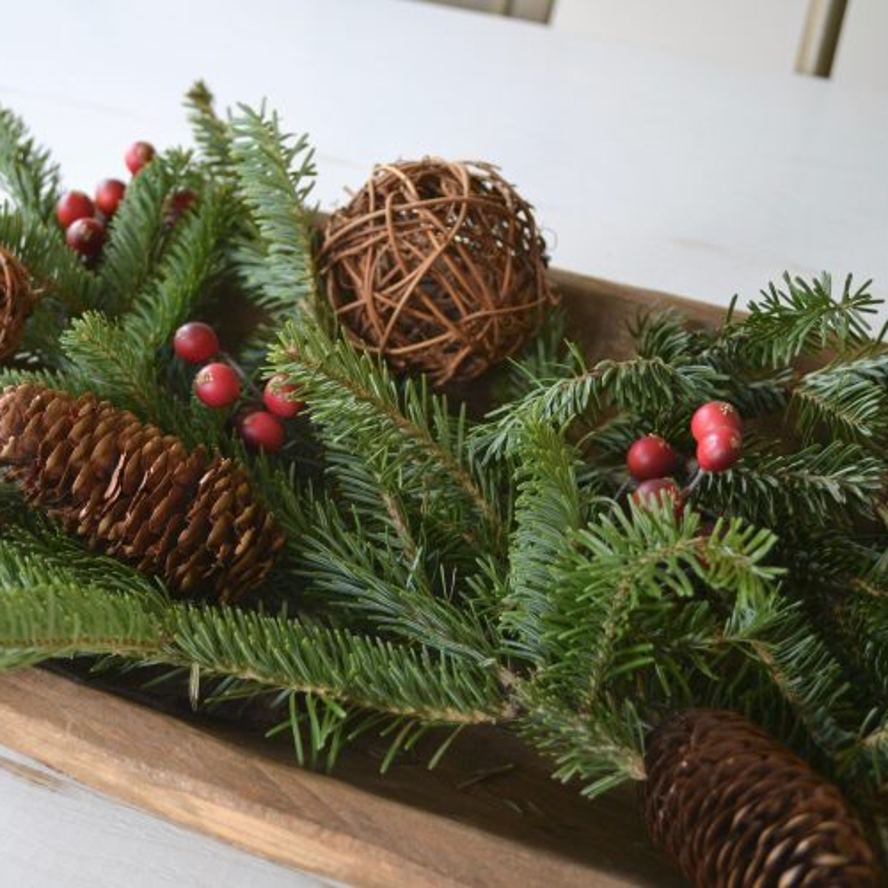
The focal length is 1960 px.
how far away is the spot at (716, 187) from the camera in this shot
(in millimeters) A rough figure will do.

About 1157 mm from the camera.

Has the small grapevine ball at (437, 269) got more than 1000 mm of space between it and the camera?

No

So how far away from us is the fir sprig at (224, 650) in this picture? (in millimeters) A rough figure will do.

I'd say 708 mm.

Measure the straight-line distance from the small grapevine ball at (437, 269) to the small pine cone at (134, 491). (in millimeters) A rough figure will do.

Roughly 172 mm.

